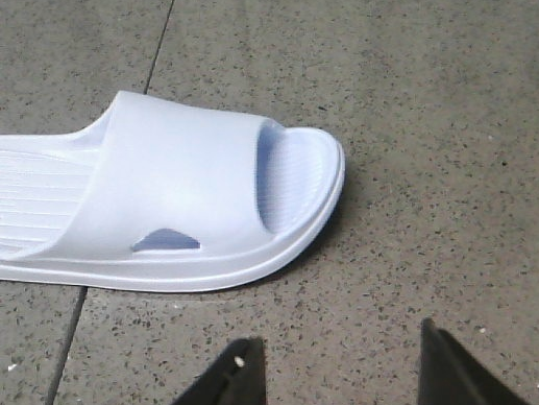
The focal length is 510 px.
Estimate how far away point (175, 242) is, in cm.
25.0
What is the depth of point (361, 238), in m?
0.29
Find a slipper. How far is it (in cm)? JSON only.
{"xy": [168, 196], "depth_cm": 24.5}
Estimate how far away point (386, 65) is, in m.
0.39
